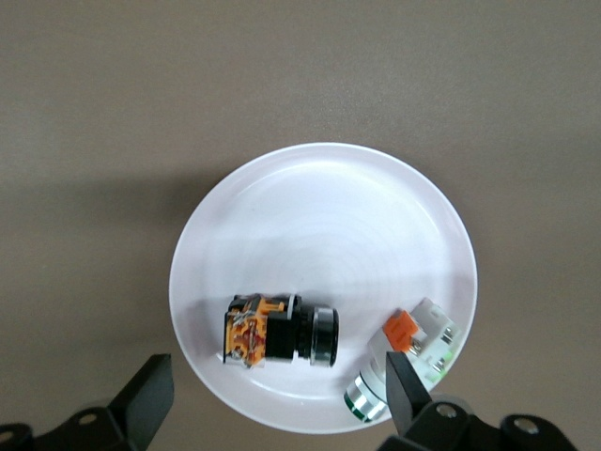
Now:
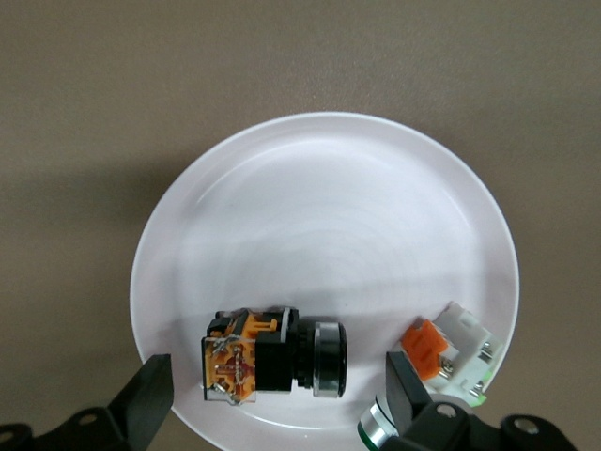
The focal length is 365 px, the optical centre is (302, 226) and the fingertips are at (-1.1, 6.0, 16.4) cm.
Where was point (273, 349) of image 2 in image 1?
[280, 324]
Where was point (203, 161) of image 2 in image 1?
[234, 174]
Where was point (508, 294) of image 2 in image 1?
[468, 292]
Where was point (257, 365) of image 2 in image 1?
[267, 336]
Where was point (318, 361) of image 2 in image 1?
[315, 337]
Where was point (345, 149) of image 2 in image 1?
[346, 171]
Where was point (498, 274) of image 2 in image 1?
[462, 276]
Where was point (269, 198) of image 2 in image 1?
[283, 206]
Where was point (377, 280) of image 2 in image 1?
[366, 276]
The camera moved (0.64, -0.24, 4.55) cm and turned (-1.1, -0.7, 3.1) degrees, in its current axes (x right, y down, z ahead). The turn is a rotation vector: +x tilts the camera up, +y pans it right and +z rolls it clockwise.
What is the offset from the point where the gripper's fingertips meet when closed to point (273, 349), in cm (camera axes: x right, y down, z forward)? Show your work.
In image 1: (280, 324)
Lens distortion: small
With the camera's turn undone = (280, 324) rotated by (1.1, 0.7, -3.1) degrees = (290, 317)
Shift in y = 317 - 349 = -32 px
Pixels from centre = 317 - 226 = 91 px
Depth = (focal length × move down - pixels from centre × move ahead) / shift = (365 × (-0.24) - 91 × 4.55) / (-32) = (-87.6 - 414.05) / (-32) = -501.65 / (-32) = 15.7 cm
Right of the camera = (x - centre x) × depth / focal length = (273 - 302) × 15.7 / 365 = -1.2 cm
Down from the camera = (y - centre y) × depth / focal length = (349 - 226) × 15.7 / 365 = 5.3 cm
From the fingertips = (right, down, depth) - fingertips = (-1.2, 5.3, 15.7) - (-1.1, 6.0, 16.4) = (-0.1, -0.7, -0.7) cm
Is that point where the fingertips would close? yes
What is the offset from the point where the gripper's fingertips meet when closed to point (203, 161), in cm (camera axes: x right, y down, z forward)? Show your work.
In image 1: (234, 174)
Lens distortion: small
With the camera's turn undone = (234, 174) rotated by (1.1, 0.7, -3.1) degrees = (236, 171)
Shift in x = 236 - 203 = 33 px
Pixels from centre = 236 - 302 = -66 px
Depth = (focal length × move right - pixels from centre × move ahead) / shift = (365 × 0.64 - (-66) × 4.55) / 33 = (233.6 - (-300.3)) / 33 = 533.9 / 33 = 16.2 cm
Right of the camera = (x - centre x) × depth / focal length = (203 - 302) × 16.2 / 365 = -4.4 cm
Down from the camera = (y - centre y) × depth / focal length = (161 - 226) × 16.2 / 365 = -2.9 cm
From the fingertips = (right, down, depth) - fingertips = (-4.4, -2.9, 16.2) - (-1.1, 6.0, 16.4) = (-3.3, -8.9, -0.2) cm
Is that point where the fingertips would close? no
